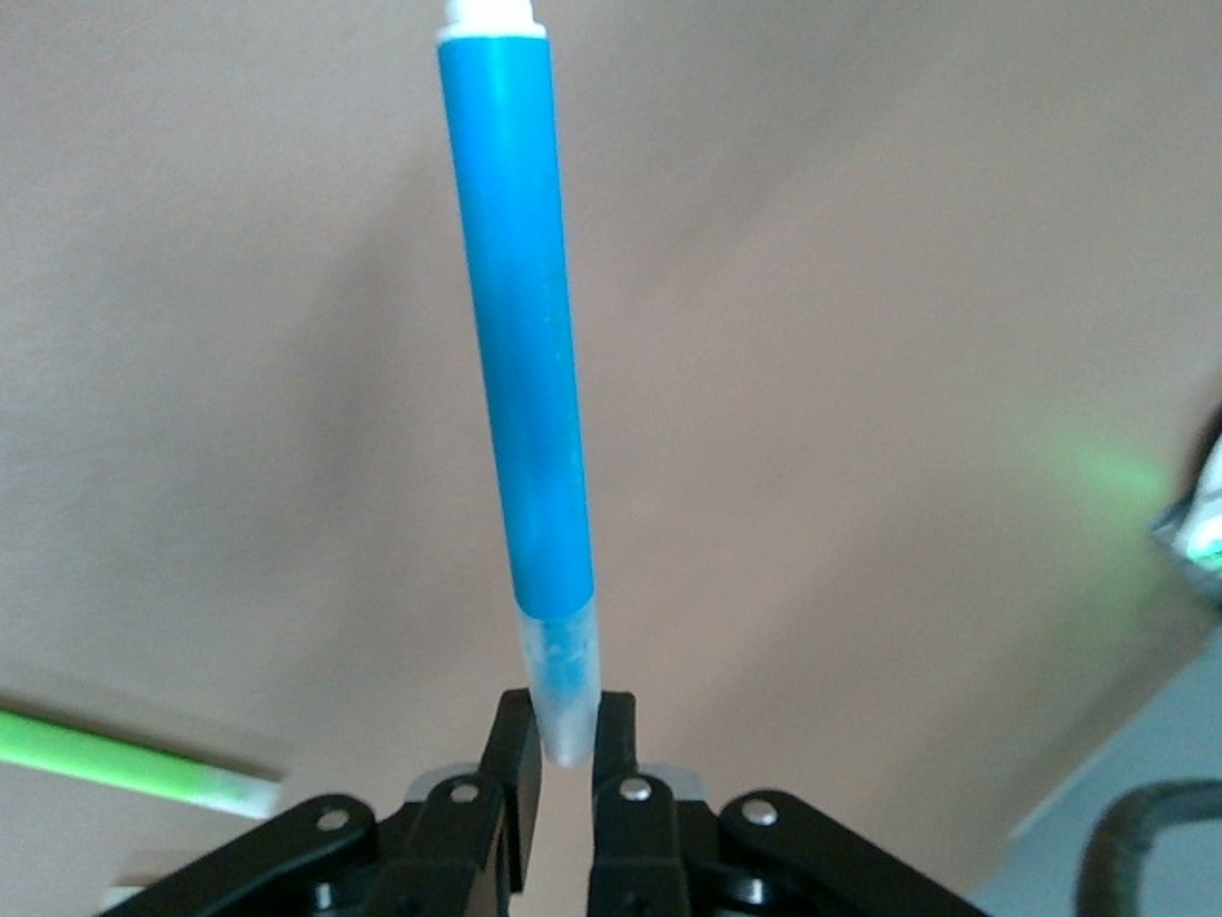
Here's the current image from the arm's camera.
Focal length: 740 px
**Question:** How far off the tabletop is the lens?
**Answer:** It's 271 mm up.

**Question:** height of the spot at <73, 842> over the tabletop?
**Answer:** Its height is 0 mm.

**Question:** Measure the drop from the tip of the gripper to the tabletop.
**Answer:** I'd estimate 157 mm.

